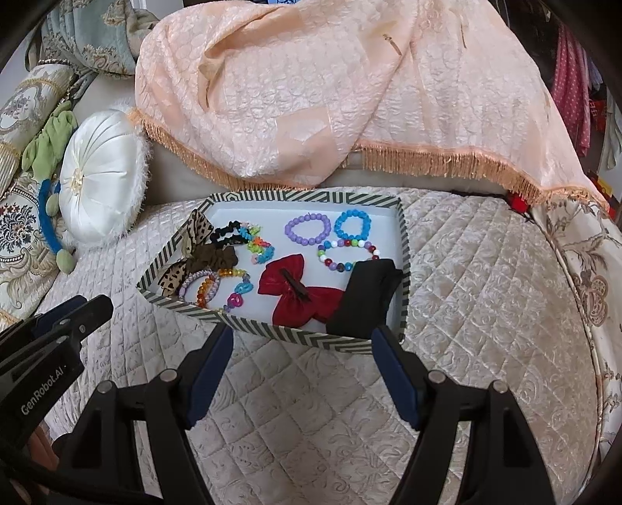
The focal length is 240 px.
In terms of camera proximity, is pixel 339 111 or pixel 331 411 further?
pixel 339 111

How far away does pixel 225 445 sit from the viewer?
159mm

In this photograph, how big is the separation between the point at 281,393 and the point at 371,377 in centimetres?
8.3

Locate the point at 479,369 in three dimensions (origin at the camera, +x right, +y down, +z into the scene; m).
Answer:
(0.177, 0.103, 0.170)

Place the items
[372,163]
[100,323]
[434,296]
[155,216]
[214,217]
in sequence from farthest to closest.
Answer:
[155,216]
[214,217]
[372,163]
[434,296]
[100,323]

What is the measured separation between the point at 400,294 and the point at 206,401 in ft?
0.679

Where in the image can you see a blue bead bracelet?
(353, 225)

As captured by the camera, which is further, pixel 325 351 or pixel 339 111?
pixel 339 111

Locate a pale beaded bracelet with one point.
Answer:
(197, 283)

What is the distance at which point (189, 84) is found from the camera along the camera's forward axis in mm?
317

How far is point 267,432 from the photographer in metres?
0.168

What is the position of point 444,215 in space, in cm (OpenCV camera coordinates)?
(23.7, -8.2, 33.4)

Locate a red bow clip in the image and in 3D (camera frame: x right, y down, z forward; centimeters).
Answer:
(299, 291), at (-0.2, 2.6, 24.5)

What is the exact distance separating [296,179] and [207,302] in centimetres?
27.0

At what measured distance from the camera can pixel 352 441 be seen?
0.504 ft

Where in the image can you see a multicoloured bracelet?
[350, 253]

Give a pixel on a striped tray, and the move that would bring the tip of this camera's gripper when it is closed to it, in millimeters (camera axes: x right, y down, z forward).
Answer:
[405,248], offset (120, -56, 129)

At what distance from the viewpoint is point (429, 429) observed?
0.048 meters

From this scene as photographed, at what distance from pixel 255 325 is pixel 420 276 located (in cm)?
19.7

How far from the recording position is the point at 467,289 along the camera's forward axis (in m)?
0.236

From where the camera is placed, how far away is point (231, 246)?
1.057 ft

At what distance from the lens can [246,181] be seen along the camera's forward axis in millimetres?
447

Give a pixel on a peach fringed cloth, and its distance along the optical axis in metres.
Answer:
(311, 97), 0.332 metres
